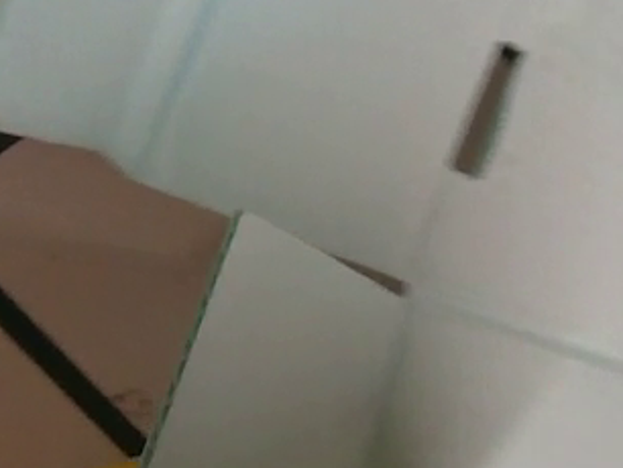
Need depth of the point at [100, 263] from the camera. Report lengths in meters. No need to be exact.
0.13
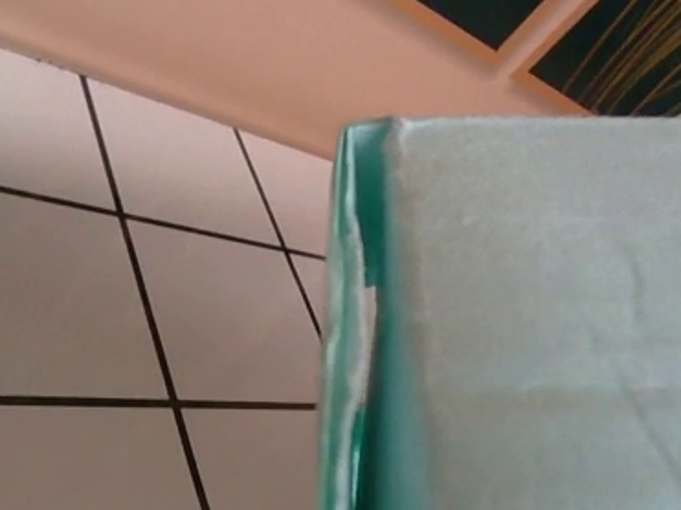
Need depth of the point at [456, 224] from the camera. Report lengths in meters. No need to be exact.
0.06
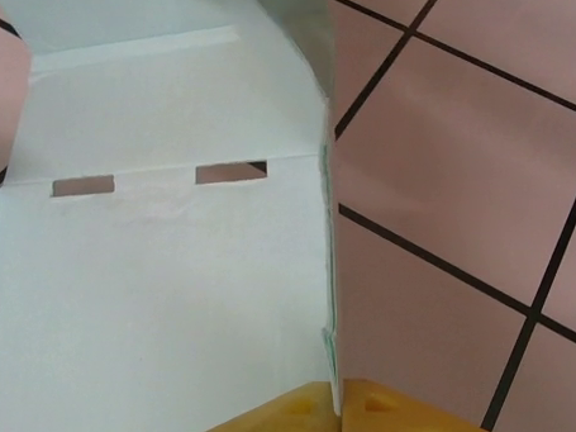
Need depth of the point at [324, 251] from the camera. Report lengths in meters. No need to be exact.
0.13
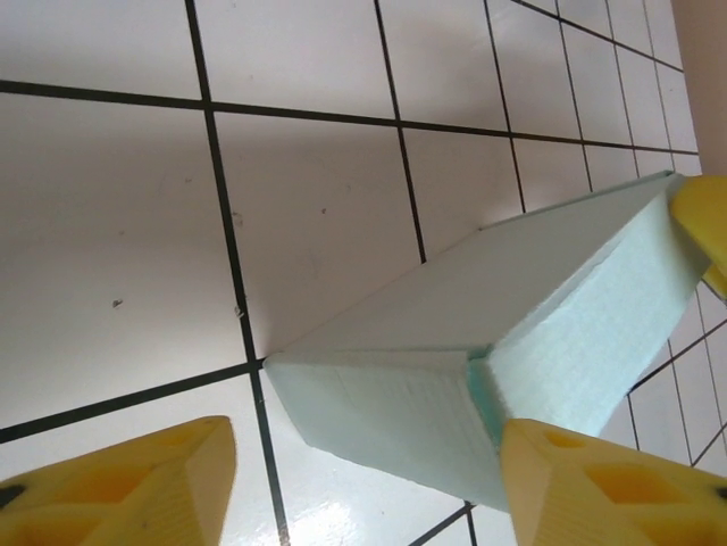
Need depth of the point at [48, 67] from the camera. Report lengths in meters. No need to be exact.
0.14
